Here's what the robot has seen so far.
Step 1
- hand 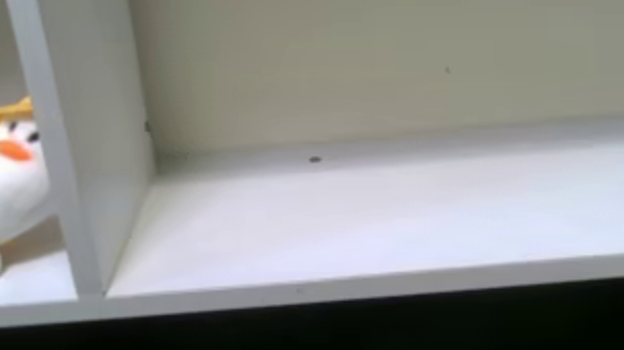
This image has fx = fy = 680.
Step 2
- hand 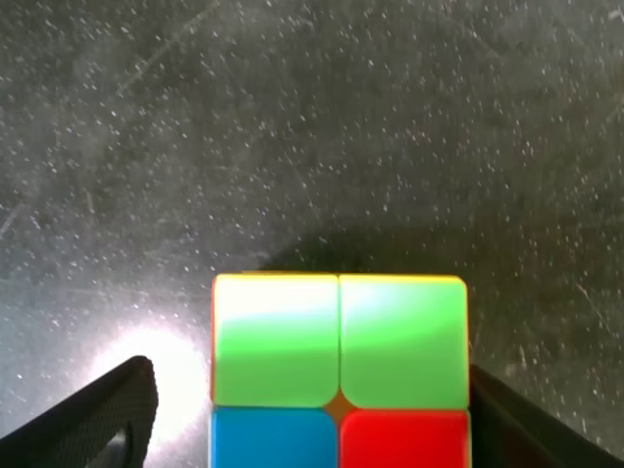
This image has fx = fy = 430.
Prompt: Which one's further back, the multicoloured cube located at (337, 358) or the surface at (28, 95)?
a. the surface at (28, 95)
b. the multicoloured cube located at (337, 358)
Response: a. the surface at (28, 95)

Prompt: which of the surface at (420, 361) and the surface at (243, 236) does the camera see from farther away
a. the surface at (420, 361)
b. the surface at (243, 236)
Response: b. the surface at (243, 236)

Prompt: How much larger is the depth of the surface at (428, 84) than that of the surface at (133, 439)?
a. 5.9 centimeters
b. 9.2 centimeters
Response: a. 5.9 centimeters

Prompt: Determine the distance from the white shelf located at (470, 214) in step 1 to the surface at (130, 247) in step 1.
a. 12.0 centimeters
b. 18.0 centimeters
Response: b. 18.0 centimeters

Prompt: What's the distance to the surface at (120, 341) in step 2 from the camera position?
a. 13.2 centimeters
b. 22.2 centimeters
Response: a. 13.2 centimeters

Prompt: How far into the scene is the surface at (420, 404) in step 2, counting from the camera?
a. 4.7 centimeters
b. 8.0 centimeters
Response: b. 8.0 centimeters

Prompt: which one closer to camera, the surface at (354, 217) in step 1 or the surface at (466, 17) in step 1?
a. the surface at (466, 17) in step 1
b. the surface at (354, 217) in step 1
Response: b. the surface at (354, 217) in step 1

